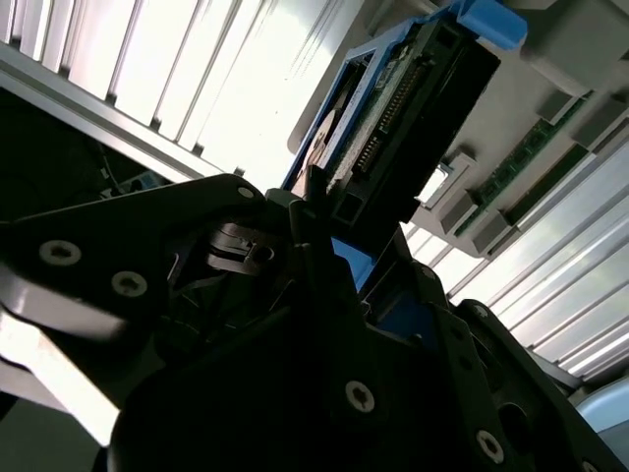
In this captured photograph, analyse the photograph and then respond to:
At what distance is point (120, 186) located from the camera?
1.246 metres

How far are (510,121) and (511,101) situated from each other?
0.048 feet

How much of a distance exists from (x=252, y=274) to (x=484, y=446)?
70mm

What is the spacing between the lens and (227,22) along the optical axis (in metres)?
0.280

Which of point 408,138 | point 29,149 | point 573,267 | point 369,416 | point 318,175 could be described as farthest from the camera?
point 29,149

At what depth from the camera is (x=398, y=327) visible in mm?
112

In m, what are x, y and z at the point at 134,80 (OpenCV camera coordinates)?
(-0.143, -0.123, 0.307)

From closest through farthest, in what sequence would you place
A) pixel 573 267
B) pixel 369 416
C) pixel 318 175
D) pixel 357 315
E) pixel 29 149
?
pixel 369 416, pixel 357 315, pixel 318 175, pixel 573 267, pixel 29 149

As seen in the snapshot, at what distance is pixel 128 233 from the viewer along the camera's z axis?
0.258 ft

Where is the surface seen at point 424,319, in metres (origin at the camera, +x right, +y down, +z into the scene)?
(0.029, 0.022, 0.102)

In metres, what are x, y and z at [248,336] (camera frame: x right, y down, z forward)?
(-0.013, 0.020, 0.076)

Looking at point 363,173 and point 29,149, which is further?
point 29,149

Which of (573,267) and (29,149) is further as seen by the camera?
(29,149)

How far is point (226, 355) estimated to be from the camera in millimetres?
71

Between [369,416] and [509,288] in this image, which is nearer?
[369,416]

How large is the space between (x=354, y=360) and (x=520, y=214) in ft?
0.993

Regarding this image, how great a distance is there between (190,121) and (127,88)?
5.5cm

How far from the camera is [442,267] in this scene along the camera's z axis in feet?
1.234

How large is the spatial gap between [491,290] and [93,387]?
0.388 metres

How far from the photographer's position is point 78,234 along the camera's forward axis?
0.239 feet

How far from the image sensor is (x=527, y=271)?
1.216 feet

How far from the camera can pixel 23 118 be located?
3.795ft

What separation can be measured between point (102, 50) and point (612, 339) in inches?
21.67
